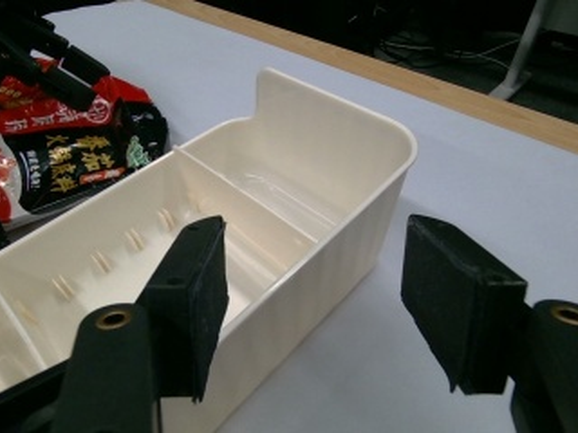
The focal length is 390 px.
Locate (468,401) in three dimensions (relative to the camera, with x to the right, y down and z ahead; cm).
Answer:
(9.0, 9.3, 19.8)

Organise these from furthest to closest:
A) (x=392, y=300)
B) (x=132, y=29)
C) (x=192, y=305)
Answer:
(x=132, y=29), (x=392, y=300), (x=192, y=305)

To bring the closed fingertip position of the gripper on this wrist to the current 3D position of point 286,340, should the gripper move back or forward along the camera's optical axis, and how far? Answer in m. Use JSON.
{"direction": "forward", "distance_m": 0.073}

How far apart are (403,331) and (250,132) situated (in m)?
0.166

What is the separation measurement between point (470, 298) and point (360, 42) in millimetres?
1854

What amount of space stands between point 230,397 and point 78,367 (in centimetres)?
13.0

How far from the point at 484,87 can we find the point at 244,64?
1.468m

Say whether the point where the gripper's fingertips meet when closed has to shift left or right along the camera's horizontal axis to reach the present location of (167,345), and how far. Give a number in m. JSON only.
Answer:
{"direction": "left", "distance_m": 0.029}

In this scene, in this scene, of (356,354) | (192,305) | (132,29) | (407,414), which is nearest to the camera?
(192,305)

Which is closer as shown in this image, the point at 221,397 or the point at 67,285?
the point at 221,397

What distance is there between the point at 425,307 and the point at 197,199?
207mm

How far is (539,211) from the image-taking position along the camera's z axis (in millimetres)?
280

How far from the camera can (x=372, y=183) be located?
0.760 ft

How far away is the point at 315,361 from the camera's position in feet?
0.695

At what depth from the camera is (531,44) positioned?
1411 mm

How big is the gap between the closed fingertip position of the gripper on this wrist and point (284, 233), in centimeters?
9.5

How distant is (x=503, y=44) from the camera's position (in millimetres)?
1782

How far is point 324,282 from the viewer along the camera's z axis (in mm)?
178

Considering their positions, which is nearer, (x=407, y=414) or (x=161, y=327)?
(x=161, y=327)

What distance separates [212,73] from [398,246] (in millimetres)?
288

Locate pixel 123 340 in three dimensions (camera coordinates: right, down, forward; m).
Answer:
(-0.026, 0.019, 0.061)

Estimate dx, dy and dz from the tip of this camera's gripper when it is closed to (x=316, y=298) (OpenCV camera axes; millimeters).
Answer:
(7, 32, 72)

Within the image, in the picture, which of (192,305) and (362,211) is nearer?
(192,305)

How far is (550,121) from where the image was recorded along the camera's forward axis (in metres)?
0.379

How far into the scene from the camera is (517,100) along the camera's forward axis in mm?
1525

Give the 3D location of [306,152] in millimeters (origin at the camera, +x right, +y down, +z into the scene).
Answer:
(11, -42, 258)

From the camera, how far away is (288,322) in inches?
6.70
